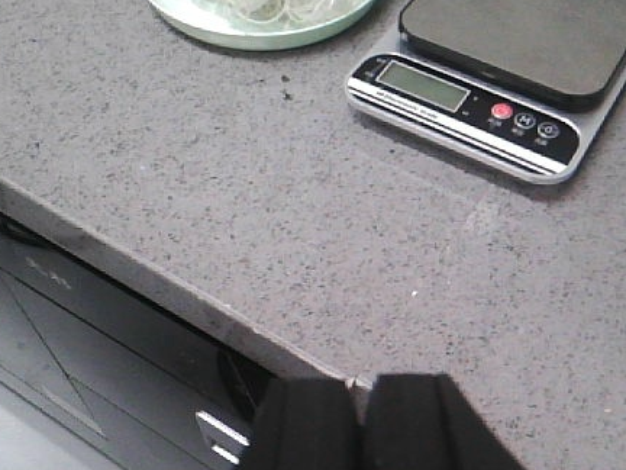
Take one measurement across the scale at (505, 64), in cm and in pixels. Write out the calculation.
Actual size ≈ 14.1 cm
Edge pixels: (410, 1), (618, 94)
Size in the image = √((618 - 410)² + (94 - 1)²) = 228 px
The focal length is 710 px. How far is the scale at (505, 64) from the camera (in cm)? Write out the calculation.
Distance = focal length × actual size / size in the image = 710 × 14.1 / 228 = 43.9 cm
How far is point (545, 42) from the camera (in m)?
0.436
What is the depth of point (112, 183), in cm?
40.9
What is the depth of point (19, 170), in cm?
41.4
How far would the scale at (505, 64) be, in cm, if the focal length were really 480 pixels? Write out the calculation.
Distance = focal length × actual size / size in the image = 480 × 14.1 / 228 = 29.7 cm
